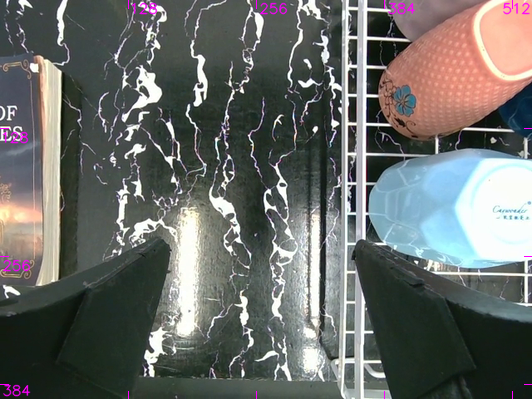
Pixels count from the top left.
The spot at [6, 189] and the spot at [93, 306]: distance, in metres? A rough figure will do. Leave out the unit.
0.29
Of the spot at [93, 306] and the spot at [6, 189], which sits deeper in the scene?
spot at [6, 189]
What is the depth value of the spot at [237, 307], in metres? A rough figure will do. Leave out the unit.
0.33
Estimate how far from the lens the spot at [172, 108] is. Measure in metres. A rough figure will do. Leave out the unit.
0.33
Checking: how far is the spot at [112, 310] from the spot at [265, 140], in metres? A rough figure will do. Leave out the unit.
0.26
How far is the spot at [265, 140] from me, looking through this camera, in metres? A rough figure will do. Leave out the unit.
0.33
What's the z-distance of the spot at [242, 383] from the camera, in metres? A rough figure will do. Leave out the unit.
0.33
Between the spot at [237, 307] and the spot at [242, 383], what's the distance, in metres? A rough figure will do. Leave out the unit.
0.08
